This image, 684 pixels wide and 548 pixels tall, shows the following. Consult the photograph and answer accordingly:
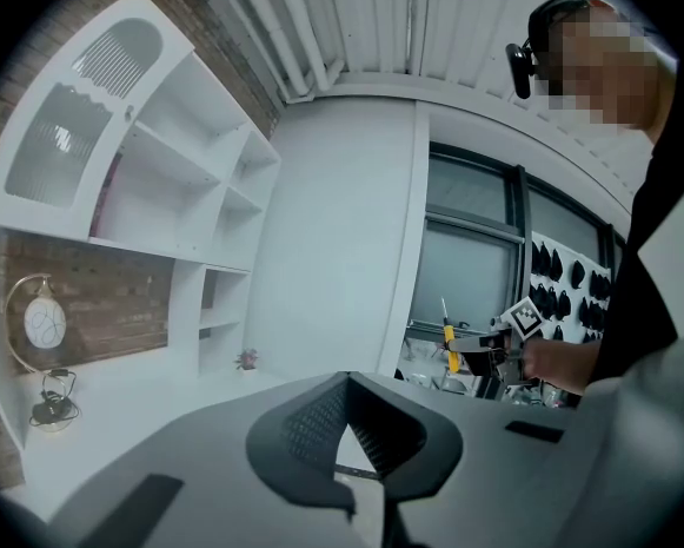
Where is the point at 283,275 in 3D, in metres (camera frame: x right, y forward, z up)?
(-0.355, 1.038, -0.006)

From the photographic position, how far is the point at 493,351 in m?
0.261

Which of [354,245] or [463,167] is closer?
[354,245]

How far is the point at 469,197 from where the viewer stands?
1314mm

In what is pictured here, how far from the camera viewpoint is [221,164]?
614 mm

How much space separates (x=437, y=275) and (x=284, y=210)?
117.5cm

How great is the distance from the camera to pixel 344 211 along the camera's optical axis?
3.356 ft

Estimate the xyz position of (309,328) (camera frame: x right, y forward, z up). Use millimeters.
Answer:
(-191, 981, -312)

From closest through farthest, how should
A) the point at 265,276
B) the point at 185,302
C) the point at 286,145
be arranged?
the point at 185,302 < the point at 265,276 < the point at 286,145

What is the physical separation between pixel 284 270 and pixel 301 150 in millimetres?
884

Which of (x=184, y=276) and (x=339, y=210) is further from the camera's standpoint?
(x=339, y=210)

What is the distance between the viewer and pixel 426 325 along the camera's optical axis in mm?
1158

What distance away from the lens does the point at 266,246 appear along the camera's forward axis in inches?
42.41

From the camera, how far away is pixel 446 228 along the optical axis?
1249mm

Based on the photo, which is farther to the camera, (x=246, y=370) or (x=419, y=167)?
(x=419, y=167)

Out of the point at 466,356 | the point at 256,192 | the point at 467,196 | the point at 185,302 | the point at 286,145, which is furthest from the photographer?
the point at 467,196

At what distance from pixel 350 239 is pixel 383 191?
14.30 inches

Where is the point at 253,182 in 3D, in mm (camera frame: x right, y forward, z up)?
(-520, 926, 545)

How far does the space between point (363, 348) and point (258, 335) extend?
65.3cm

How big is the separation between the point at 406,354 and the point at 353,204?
1224mm

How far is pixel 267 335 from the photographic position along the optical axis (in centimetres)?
101.2

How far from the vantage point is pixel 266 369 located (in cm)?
99.0

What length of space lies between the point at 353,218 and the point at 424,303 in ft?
2.608
